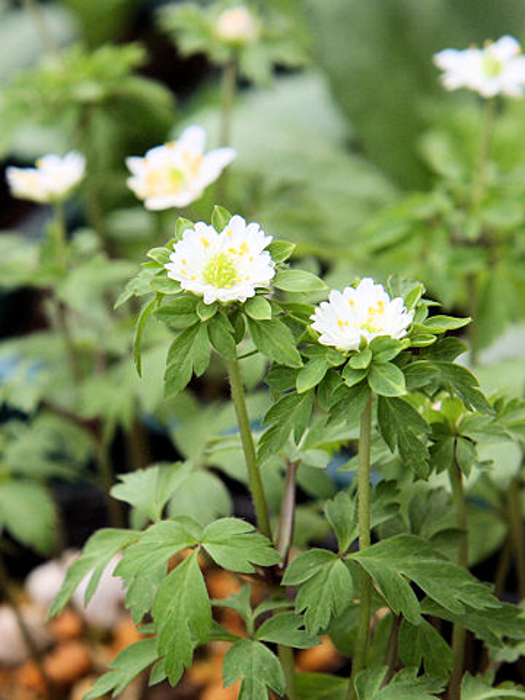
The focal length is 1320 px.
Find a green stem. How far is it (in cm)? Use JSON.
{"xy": [248, 448], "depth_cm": 26.9}
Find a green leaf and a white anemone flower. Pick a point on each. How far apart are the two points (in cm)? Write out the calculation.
Green leaf: pixel (423, 573), depth ≈ 25.4 cm
White anemone flower: pixel (222, 261), depth ≈ 25.2 cm
Gap across the image ≈ 7.1 cm
Depth gap = 25.4 - 25.2 = 0.2 cm
Total distance = √(gap across the image² + depth gap²) = √(7.1² + 0.2²) = 7.1 cm
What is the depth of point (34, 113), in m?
0.43
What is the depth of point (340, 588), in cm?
25.1
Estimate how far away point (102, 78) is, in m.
0.43
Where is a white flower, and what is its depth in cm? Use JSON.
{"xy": [177, 171], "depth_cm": 35.5}
